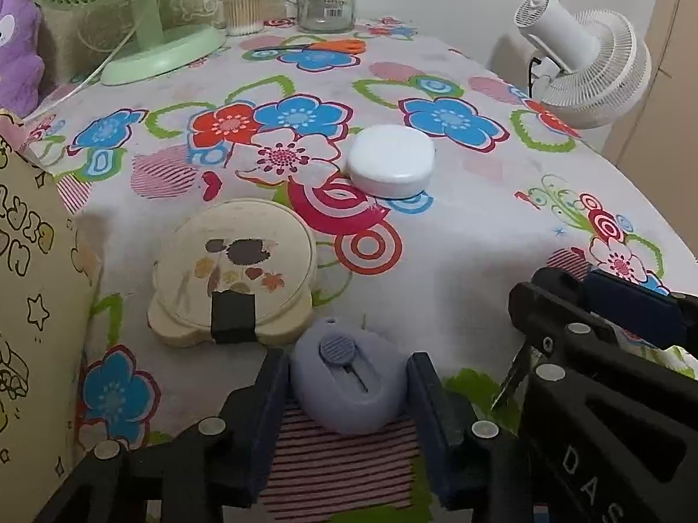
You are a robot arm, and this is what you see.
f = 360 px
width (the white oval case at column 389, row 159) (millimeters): 46
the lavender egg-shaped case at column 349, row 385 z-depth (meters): 0.114
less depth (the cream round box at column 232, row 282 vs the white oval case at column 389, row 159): cream round box
